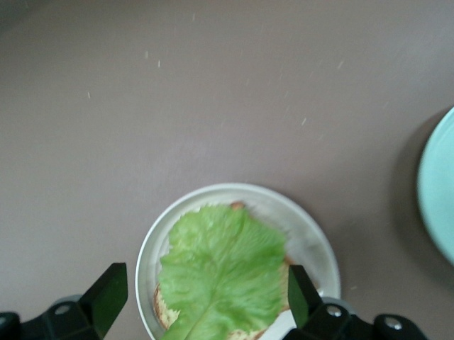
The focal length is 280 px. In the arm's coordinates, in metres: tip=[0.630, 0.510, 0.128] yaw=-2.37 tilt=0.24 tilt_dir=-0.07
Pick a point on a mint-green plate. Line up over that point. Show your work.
Mint-green plate: pixel (439, 191)
Going straight down, the gripper lands at: (232, 240)
Error right in the image ≈ 0.191 m
Error up in the image ≈ 0.043 m
Image right, in the arm's axes = (cos(yaw), sin(yaw)) = (cos(-2.37), sin(-2.37)) = (-0.717, -0.697)
Image up, in the arm's axes = (-sin(yaw), cos(yaw)) = (0.697, -0.717)
Move = error right × image right + error up × image up = 0.191 × (-0.717, -0.697) + 0.043 × (0.697, -0.717) = (-0.107, -0.164) m
Target = tip + move = (0.630, 0.510) + (-0.107, -0.164) = (0.523, 0.346) m
Distance to move = √((-0.107)² + (-0.164)²) = 0.196 m
Lined up already (within 0.02 m)? 0.196 ≥ 0.02, so no
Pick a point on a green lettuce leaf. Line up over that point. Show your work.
Green lettuce leaf: pixel (223, 265)
Going straight down, the gripper lands at: (232, 240)
Error right in the image ≈ -0.009 m
Error up in the image ≈ -0.023 m
Image right, in the arm's axes = (cos(yaw), sin(yaw)) = (cos(-2.37), sin(-2.37)) = (-0.717, -0.697)
Image up, in the arm's axes = (-sin(yaw), cos(yaw)) = (0.697, -0.717)
Move = error right × image right + error up × image up = -0.009 × (-0.717, -0.697) + (-0.023) × (0.697, -0.717) = (-0.010, 0.023) m
Target = tip + move = (0.630, 0.510) + (-0.010, 0.023) = (0.620, 0.533) m
Distance to move = √((-0.010)² + 0.023²) = 0.025 m
Lined up already (within 0.02 m)? 0.025 ≥ 0.02, so no
